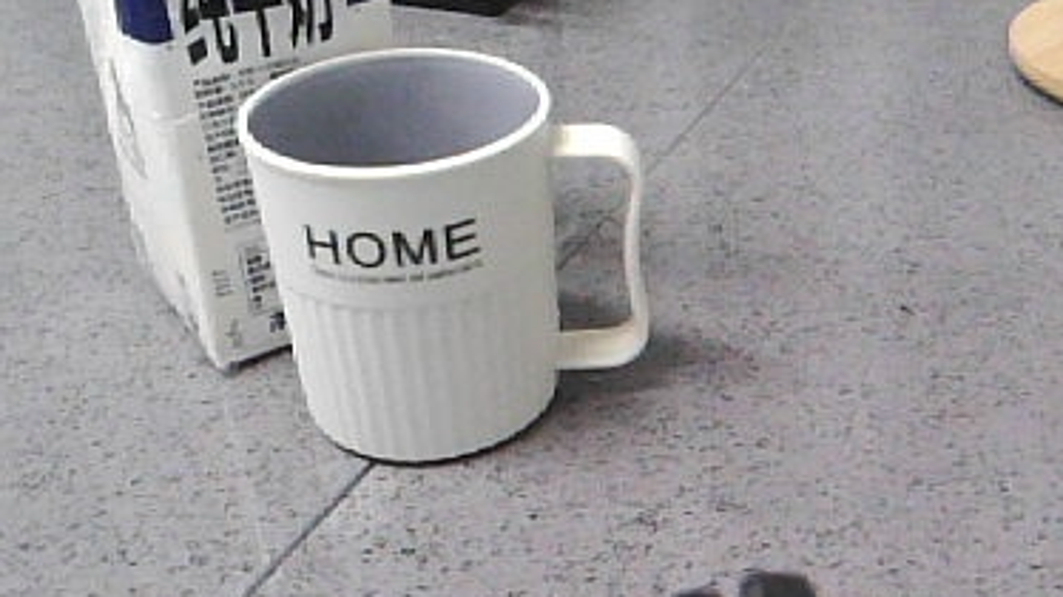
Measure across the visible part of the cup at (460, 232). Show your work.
Actual span: about 11.6 cm
Edge pixels: (414, 49), (511, 435)
Apparent span = sqrt((511 - 414)^2 + (435 - 49)^2) = 398 px
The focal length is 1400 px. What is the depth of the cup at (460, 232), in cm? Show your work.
Depth = focal length * actual span / apparent span = 1400 * 11.6 / 398 = 40.8 cm
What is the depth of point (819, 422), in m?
0.42
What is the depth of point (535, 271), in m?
0.39
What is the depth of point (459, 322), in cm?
37.6
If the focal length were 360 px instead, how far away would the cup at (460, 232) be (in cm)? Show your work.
Depth = focal length * actual span / apparent span = 360 * 11.6 / 398 = 10.5 cm
